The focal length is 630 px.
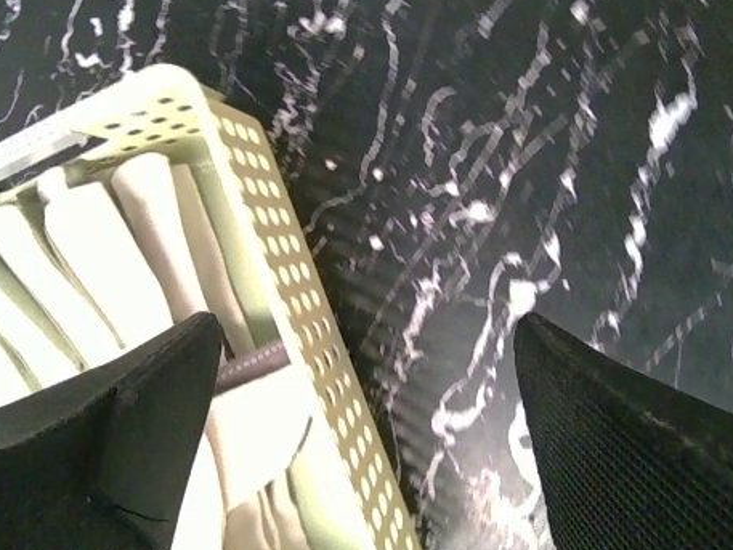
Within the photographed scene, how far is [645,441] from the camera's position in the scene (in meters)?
0.080

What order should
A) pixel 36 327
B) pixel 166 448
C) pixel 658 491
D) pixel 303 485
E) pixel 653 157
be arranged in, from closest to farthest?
pixel 658 491, pixel 166 448, pixel 653 157, pixel 36 327, pixel 303 485

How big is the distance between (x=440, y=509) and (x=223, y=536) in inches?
4.43

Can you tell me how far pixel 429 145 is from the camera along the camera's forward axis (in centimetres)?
32.3

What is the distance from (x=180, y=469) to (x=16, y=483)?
5.8 cm

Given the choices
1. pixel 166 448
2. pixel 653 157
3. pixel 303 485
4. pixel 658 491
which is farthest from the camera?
pixel 303 485

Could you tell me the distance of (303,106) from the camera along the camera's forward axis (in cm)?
33.7

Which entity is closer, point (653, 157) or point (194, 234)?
point (653, 157)

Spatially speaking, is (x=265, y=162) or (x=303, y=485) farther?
(x=303, y=485)

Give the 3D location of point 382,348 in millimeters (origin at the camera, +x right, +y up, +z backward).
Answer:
(9, -39, -340)

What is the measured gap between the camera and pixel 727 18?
28.3 cm

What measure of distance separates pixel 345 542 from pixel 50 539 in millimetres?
295

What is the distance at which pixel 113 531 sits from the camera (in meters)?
0.091

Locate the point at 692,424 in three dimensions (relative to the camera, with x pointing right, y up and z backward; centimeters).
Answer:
(4.2, -1.9, -8.2)

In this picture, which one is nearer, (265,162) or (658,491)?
(658,491)

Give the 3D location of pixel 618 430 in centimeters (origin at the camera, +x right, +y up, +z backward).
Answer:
(3.5, -2.2, -8.9)

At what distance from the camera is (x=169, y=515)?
116mm

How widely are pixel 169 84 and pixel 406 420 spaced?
0.205 m

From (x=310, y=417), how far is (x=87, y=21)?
26.5 cm

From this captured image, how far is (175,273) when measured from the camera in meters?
0.316

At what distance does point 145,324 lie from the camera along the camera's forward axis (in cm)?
30.8

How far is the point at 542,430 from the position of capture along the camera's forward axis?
12.7cm

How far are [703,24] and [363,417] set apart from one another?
252 mm
